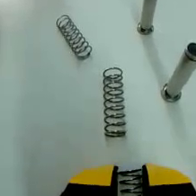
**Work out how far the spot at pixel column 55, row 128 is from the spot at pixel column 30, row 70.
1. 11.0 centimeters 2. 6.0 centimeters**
2

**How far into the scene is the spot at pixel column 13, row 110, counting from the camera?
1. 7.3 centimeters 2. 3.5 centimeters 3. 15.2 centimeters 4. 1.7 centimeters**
3

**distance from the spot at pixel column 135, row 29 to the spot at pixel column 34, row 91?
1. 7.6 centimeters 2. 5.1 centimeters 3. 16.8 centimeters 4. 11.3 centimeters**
4

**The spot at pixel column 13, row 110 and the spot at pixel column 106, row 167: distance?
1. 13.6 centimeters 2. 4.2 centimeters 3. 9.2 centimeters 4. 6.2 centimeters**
3

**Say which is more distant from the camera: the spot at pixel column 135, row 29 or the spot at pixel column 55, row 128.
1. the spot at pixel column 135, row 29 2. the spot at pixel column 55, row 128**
1

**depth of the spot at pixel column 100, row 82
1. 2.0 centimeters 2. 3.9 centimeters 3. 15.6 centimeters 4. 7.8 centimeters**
3

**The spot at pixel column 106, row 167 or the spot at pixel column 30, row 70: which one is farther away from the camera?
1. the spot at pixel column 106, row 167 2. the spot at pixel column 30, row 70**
2

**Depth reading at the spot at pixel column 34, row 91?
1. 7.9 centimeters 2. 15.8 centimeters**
2

